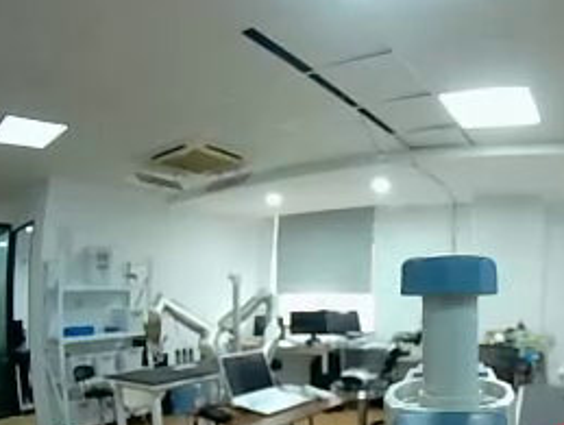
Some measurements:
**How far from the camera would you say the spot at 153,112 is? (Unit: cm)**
It's roughly 337.9 cm from the lens.

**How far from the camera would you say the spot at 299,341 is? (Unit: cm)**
It's roughly 585.9 cm from the lens.

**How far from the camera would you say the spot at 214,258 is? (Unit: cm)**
It's roughly 613.3 cm from the lens.

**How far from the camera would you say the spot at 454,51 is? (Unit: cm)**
It's roughly 236.1 cm from the lens.

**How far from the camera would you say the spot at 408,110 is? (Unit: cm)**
It's roughly 324.2 cm from the lens.

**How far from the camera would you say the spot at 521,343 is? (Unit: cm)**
It's roughly 334.0 cm from the lens.

